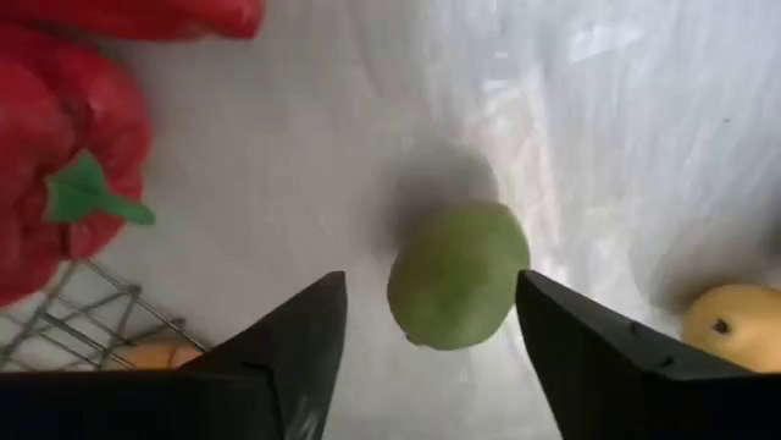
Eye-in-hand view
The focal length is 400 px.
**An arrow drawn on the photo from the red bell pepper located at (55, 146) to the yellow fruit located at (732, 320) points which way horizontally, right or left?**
Right.

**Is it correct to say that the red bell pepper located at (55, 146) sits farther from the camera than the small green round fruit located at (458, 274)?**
No.

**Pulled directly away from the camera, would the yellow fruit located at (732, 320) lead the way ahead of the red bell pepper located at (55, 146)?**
Yes.

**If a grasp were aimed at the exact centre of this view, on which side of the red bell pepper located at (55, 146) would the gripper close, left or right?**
Right.

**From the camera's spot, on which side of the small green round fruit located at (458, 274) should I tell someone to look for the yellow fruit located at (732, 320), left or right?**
Right.

